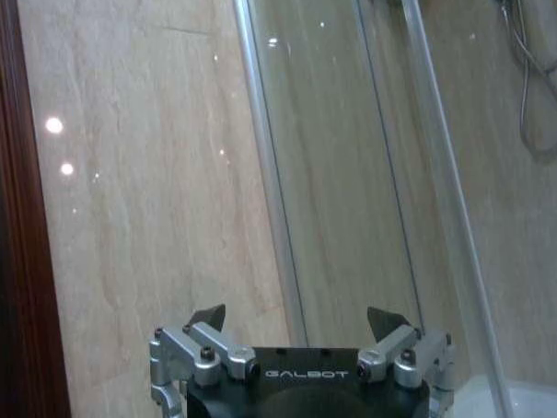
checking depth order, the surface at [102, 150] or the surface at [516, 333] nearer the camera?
For the surface at [102, 150] versus the surface at [516, 333], closer to the camera is the surface at [102, 150].
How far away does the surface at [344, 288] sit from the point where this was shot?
Measured from the camera, the surface at [344, 288] is 66.8 cm away.
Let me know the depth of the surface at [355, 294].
The scene depth at the surface at [355, 294] is 64.4 cm.
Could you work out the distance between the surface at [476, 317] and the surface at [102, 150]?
Measured point to point, the surface at [476, 317] and the surface at [102, 150] are 76.0 cm apart.
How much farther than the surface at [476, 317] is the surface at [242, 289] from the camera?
How much farther the surface at [242, 289] is than the surface at [476, 317] from the camera: 30.8 cm.
